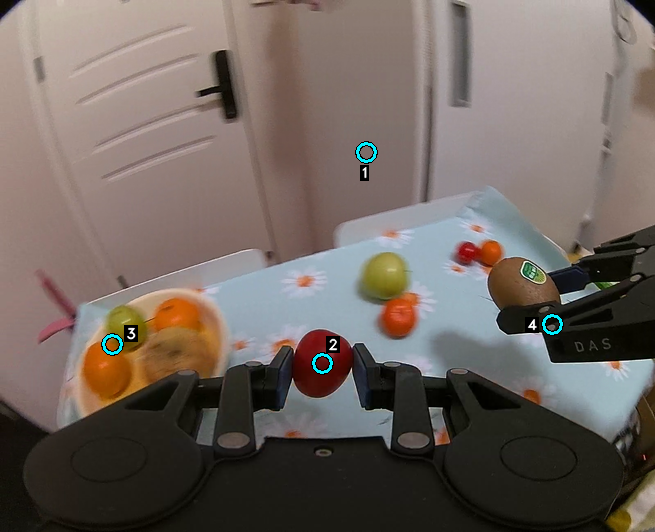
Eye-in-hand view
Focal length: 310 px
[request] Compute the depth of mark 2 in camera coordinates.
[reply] 13.9 cm
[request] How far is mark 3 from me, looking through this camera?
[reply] 26.7 cm
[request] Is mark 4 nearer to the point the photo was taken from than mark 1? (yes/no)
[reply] yes
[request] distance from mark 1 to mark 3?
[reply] 61.0 cm
